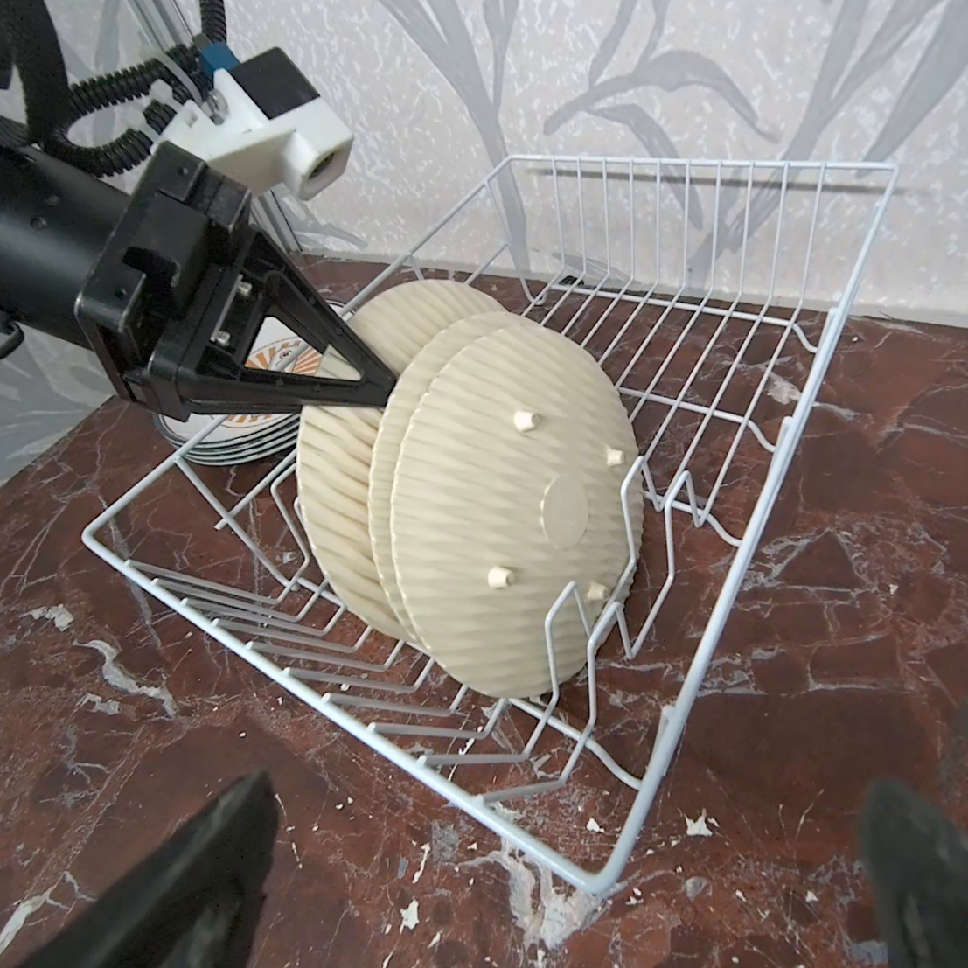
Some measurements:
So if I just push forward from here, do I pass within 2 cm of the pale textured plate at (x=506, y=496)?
no
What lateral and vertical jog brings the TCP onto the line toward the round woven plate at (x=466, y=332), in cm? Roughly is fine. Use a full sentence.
To aim the arm at the round woven plate at (x=466, y=332), jog it 5 cm left and 1 cm up.
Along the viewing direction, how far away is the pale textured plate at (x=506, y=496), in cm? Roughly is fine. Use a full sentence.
The camera is separated from the pale textured plate at (x=506, y=496) by 28 cm.
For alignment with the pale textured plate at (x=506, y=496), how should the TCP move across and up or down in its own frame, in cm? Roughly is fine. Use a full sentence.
To line the gripper up with the pale textured plate at (x=506, y=496) in its own frame, it should move 3 cm left and 5 cm down.
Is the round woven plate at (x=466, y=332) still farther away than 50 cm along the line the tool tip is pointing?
no
